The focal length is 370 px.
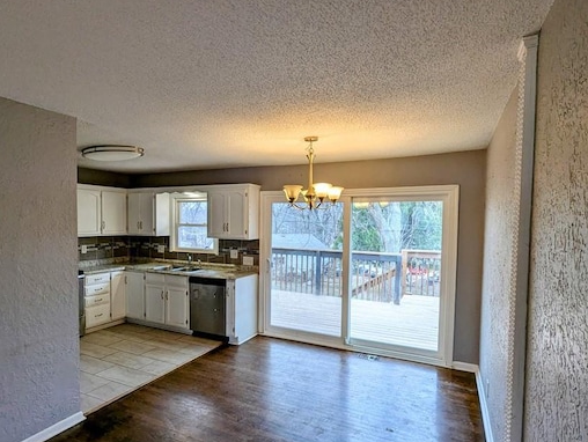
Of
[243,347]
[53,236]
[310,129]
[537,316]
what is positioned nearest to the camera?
[537,316]

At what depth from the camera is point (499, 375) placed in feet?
7.57

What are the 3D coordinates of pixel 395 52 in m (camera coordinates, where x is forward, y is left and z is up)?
(1.71, -0.45, 0.76)

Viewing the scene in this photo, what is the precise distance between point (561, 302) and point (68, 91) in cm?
257

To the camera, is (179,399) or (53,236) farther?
(179,399)

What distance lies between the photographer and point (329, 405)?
3.11m

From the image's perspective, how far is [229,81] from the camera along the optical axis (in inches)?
78.8

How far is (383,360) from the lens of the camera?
4.18 meters

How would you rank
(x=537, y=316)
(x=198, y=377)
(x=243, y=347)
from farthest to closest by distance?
1. (x=243, y=347)
2. (x=198, y=377)
3. (x=537, y=316)

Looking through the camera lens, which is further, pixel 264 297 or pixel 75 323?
pixel 264 297

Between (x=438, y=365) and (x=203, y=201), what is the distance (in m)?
3.86

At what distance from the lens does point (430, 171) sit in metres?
4.13

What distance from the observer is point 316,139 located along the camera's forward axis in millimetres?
3252

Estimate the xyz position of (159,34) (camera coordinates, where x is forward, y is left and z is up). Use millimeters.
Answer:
(1498, 553, 760)

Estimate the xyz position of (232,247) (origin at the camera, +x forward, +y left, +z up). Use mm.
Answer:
(5304, 913, -387)

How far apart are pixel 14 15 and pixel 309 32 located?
1.12m

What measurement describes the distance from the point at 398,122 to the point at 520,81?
108 centimetres

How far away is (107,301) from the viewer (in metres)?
5.02

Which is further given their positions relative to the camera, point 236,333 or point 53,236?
point 236,333

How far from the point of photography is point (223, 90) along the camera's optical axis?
2140 mm

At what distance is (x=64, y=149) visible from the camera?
258 centimetres

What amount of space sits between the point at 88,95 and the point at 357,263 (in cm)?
338

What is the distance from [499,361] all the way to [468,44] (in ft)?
6.02
